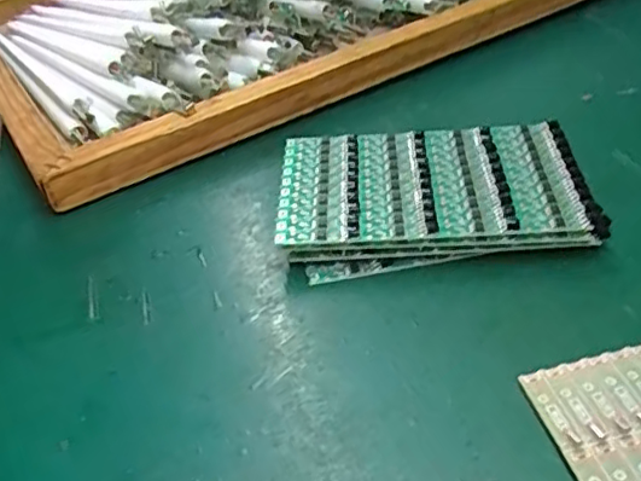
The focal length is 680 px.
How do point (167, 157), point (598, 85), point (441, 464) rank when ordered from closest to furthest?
point (441, 464)
point (167, 157)
point (598, 85)

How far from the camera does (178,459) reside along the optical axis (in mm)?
224

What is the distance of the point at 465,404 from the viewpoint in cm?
23.1

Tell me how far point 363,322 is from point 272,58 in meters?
0.200

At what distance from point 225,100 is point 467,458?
0.754 ft

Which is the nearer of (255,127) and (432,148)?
(432,148)

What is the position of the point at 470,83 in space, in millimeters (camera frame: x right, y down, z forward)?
(92, -96, 419)

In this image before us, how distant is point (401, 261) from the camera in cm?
28.6

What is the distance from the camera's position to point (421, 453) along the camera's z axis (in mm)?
219

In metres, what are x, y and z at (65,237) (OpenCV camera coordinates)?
(-0.122, -0.001, 0.328)

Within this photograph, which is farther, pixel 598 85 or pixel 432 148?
pixel 598 85

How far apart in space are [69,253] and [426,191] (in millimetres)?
166

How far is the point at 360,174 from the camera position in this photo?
0.312m

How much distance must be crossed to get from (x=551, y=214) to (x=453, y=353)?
0.076 metres

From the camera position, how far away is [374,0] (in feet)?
1.509

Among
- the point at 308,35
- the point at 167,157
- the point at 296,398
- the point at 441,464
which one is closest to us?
the point at 441,464

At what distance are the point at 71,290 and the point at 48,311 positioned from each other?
0.014 metres

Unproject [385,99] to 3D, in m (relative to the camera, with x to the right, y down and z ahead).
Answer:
(0.039, -0.083, 0.407)

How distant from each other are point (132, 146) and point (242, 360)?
0.141m

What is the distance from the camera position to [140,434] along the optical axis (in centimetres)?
23.3

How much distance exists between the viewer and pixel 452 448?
0.219 meters

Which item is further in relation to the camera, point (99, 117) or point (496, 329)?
point (99, 117)

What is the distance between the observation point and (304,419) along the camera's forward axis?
0.760 ft
